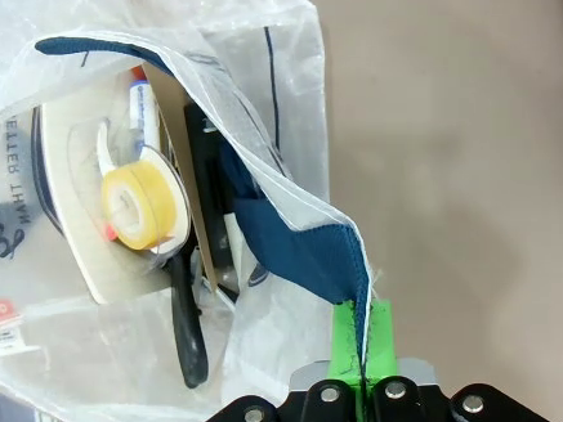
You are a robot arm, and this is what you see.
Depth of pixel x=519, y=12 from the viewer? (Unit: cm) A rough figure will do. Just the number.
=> 32
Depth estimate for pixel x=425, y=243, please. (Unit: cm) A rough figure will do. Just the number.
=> 34
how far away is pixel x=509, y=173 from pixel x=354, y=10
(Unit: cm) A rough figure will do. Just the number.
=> 18
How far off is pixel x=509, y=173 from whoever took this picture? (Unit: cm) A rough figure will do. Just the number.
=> 32
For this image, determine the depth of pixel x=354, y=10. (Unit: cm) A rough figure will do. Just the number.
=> 36
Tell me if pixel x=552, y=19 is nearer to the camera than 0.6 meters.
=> Yes
